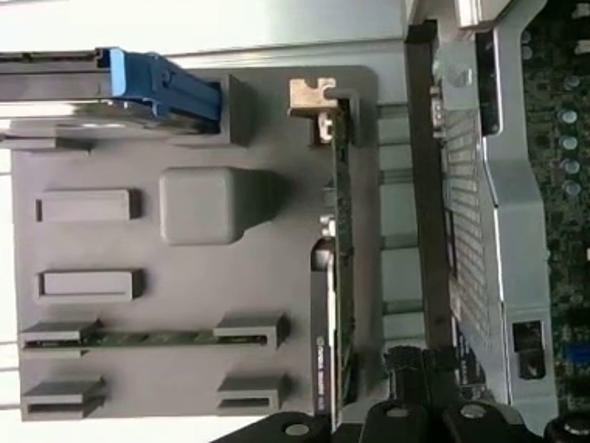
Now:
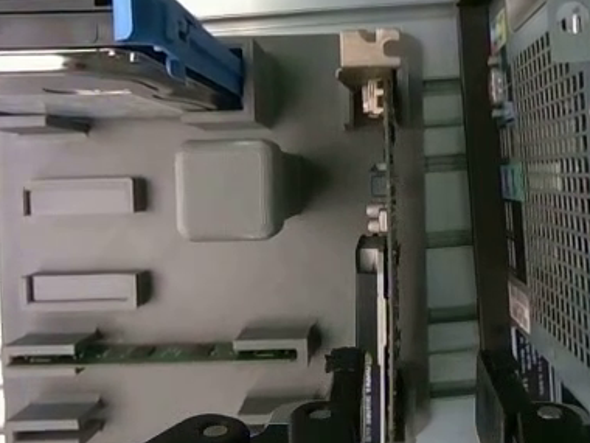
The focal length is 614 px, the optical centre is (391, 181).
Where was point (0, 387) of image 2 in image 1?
[15, 368]
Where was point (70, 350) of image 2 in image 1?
[76, 336]
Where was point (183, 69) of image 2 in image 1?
[168, 108]
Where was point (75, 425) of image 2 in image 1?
[79, 399]
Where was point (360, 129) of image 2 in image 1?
[322, 148]
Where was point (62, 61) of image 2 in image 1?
[73, 109]
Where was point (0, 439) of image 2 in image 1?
[16, 412]
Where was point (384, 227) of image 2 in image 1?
[332, 233]
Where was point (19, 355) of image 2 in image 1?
[32, 340]
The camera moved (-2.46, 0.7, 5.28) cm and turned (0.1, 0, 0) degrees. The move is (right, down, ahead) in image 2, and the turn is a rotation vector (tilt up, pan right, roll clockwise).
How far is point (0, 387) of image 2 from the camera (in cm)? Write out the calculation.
Match in image 1: (15, 368)
Lens distortion: small
Without the rotation = (15, 368) rotated by (-0.1, 0, 0) degrees = (15, 369)
Shift in y = 369 - 387 = -18 px
Pixels from centre = 369 - 181 = 188 px
Depth = (focal length * move down - pixels from centre * move ahead) / shift = (614 * 0.7 - 188 * 5.28) / (-18) = (429.8 - 992.64) / (-18) = -562.84 / (-18) = 31.3 cm
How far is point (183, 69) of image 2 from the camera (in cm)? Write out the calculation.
Match in image 1: (168, 108)
Lens distortion: small
Without the rotation = (168, 108) rotated by (-0.1, 0, 0) degrees = (168, 109)
Shift in y = 109 - 69 = 40 px
Pixels from centre = 109 - 181 = -72 px
Depth = (focal length * move down - pixels from centre * move ahead) / shift = (614 * 0.7 - (-72) * 5.28) / 40 = (429.8 - (-380.16)) / 40 = 809.96 / 40 = 20.2 cm
